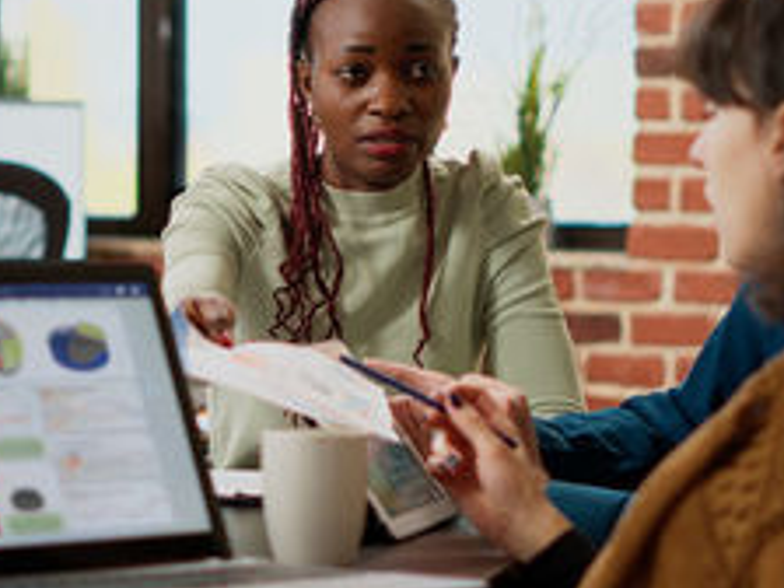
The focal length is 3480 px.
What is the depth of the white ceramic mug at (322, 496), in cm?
287.2
